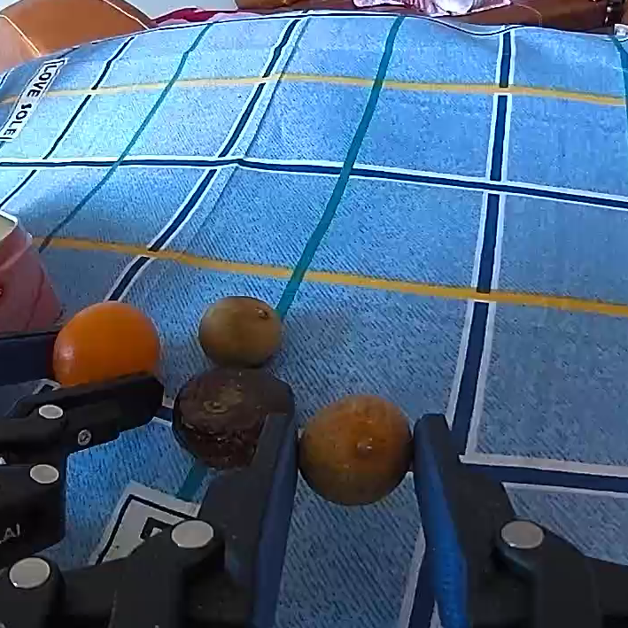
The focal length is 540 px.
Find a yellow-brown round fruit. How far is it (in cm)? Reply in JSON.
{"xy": [355, 448], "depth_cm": 11.1}
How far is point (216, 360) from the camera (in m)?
0.18
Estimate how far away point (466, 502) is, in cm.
8.4
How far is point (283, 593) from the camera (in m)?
0.13
